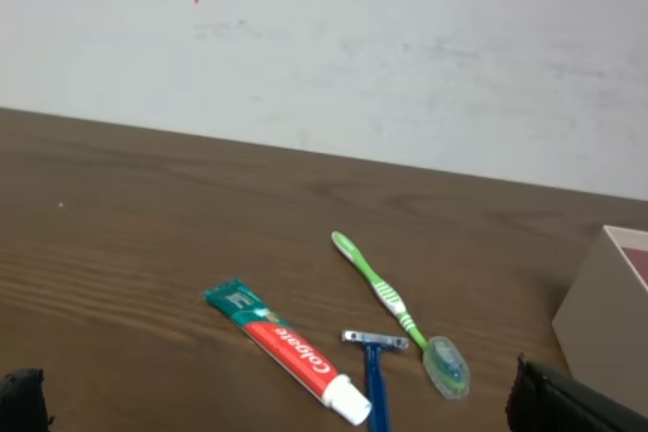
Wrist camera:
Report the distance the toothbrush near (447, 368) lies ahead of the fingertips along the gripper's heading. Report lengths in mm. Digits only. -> 166
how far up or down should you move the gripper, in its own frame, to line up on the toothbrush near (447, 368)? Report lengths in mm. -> down by 150
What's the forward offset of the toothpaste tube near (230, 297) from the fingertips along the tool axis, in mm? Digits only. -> 221
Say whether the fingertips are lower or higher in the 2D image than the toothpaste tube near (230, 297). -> lower
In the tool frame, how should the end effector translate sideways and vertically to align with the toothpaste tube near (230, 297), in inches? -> left by 1.1, down by 5.3
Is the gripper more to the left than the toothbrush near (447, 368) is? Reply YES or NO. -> YES
